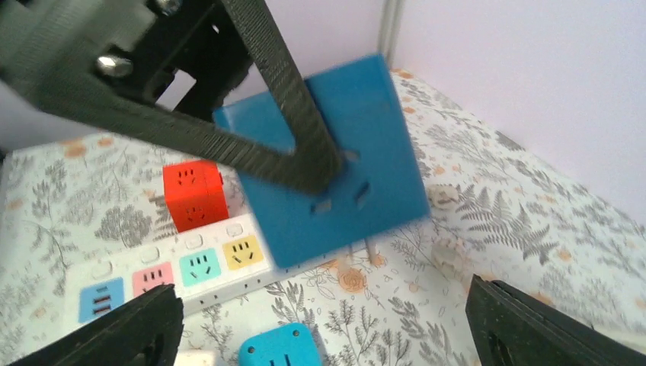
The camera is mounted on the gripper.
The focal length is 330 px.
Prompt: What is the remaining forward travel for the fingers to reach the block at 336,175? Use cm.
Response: 2.3cm

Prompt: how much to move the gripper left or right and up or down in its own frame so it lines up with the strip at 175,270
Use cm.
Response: 14.7cm left; 13.2cm down

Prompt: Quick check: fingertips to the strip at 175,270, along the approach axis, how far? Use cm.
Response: 16.8cm

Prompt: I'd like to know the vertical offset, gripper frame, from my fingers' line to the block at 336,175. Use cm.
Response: 3.0cm up

